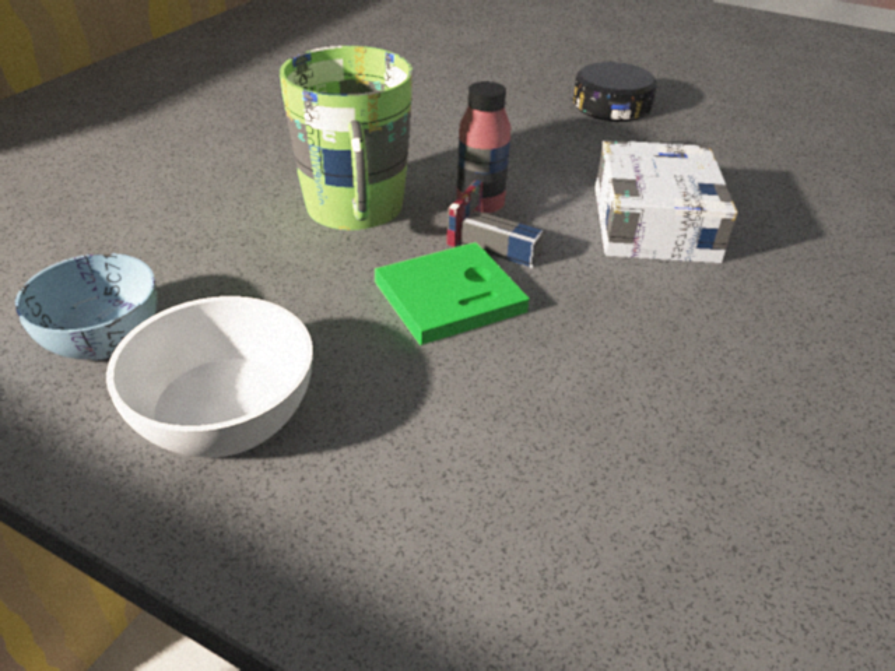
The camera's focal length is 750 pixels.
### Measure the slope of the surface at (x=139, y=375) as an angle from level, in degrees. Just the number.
67

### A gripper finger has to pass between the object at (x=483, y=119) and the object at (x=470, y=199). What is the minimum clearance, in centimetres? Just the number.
0.4

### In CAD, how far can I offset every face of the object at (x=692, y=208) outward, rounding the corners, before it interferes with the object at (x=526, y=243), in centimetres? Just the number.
5.1

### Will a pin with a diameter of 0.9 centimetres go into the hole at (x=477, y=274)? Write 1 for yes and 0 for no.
1

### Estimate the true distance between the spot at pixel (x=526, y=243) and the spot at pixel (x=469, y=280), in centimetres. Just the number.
5.3

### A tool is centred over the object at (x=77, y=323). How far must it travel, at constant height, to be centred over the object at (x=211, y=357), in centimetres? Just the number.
11.5

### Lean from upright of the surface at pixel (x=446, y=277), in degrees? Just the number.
90

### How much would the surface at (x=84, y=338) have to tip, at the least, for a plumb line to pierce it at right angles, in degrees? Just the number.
85

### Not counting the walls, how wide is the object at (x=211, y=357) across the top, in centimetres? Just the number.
10.9

